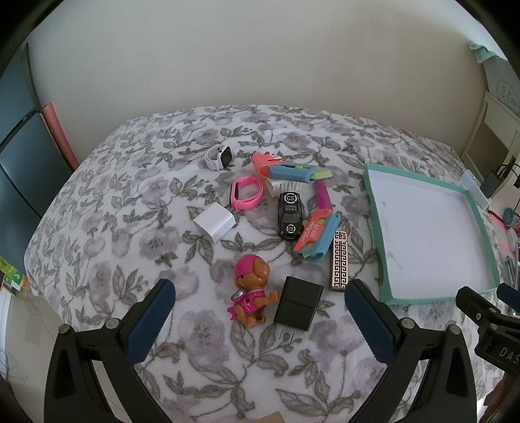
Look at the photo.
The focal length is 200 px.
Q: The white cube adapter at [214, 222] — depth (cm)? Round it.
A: 26 cm
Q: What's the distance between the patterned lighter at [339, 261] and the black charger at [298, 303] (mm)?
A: 75 mm
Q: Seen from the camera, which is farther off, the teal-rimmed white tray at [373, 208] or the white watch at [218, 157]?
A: the white watch
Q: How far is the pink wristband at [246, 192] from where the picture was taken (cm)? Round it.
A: 32 cm
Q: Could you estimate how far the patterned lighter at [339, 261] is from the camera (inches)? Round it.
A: 9 in
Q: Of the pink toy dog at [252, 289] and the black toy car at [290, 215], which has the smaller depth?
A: the pink toy dog
